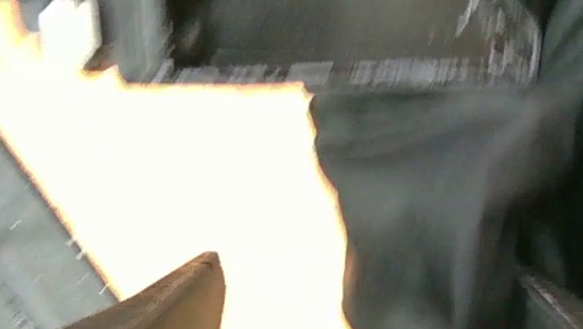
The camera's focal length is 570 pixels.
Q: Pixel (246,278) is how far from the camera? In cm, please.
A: Around 22.5 centimeters.
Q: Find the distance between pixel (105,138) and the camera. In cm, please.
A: It's 25.5 centimeters away.
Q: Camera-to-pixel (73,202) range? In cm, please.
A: Pixel (73,202) sits about 27.5 centimeters away.
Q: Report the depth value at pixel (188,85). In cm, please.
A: It's about 10.4 centimeters away.
